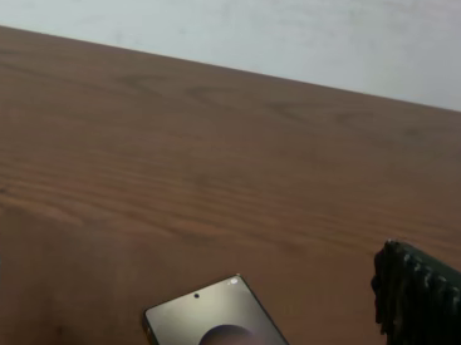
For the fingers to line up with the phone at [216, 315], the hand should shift 2 centimetres right.
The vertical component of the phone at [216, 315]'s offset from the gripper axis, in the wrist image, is 16 centimetres down.
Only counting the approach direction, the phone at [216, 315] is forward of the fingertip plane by 11 centimetres.
